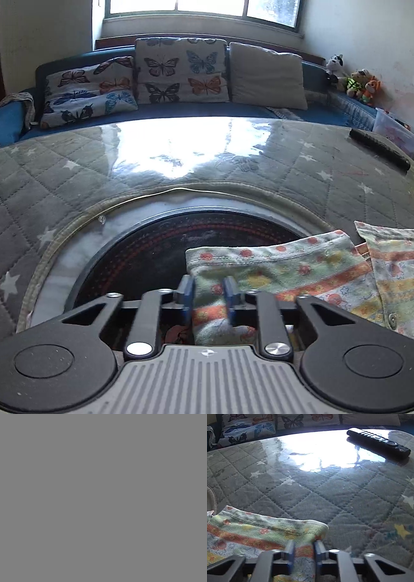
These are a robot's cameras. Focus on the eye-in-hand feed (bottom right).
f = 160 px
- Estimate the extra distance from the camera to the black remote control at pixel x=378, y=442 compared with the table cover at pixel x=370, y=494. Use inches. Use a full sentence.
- The black remote control at pixel x=378, y=442 is farther from the camera than the table cover at pixel x=370, y=494 by 3.9 inches.
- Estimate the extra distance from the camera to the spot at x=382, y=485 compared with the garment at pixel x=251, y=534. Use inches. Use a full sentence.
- The spot at x=382, y=485 is farther from the camera than the garment at pixel x=251, y=534 by 2.0 inches.
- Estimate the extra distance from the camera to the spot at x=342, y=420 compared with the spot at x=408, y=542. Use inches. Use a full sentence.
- The spot at x=342, y=420 is farther from the camera than the spot at x=408, y=542 by 51.4 inches.
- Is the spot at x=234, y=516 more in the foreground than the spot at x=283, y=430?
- yes
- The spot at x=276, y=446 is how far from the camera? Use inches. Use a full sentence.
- The spot at x=276, y=446 has a depth from the camera of 15.3 inches.
